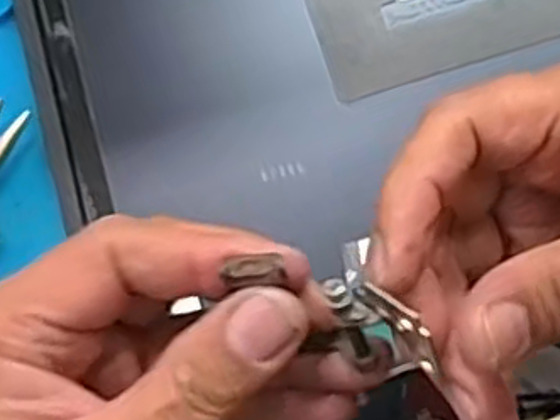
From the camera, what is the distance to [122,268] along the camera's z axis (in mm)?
267

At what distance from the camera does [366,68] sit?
0.42m

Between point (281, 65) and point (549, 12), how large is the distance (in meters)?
0.12

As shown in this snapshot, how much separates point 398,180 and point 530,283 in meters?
0.04

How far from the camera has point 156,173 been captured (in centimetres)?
42.1

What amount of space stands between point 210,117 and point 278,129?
0.03 metres

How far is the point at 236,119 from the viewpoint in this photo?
0.42 metres

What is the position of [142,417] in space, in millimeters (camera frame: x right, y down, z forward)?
(-33, 50, 256)

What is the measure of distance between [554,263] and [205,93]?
8.60 inches

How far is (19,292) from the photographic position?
0.27m

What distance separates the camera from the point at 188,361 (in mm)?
258

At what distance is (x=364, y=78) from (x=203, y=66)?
0.07 metres

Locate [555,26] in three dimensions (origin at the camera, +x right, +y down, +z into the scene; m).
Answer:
(0.119, -0.079, 0.411)

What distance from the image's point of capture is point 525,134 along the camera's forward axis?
0.26 metres

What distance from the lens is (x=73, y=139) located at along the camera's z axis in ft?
1.40

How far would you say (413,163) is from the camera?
0.25m

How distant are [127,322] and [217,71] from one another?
16.7cm

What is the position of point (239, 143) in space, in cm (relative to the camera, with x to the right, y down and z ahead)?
(-1.7, -2.8, 42.1)
